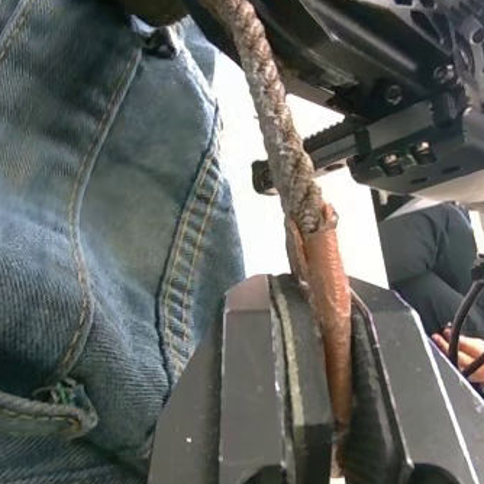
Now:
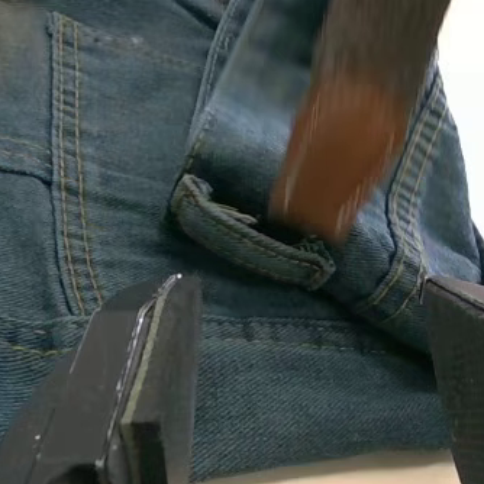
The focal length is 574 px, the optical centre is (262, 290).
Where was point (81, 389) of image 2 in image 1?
on the gripper
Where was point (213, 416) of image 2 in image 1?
out of view
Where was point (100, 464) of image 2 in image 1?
on the gripper
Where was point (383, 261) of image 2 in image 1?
[155, 407]
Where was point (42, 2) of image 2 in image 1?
out of view
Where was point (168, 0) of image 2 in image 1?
out of view
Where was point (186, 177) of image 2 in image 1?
out of view
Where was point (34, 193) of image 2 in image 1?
out of view
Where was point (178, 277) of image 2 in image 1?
on the gripper
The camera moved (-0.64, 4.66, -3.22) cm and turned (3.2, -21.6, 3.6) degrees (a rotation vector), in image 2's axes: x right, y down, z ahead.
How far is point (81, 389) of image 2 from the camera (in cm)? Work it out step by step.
In image 1: it moves with the camera, so can't triangulate
Depth ≈ 6.2 cm
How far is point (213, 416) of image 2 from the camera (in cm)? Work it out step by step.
In image 1: out of view, so can't triangulate
Depth ≈ 14.4 cm
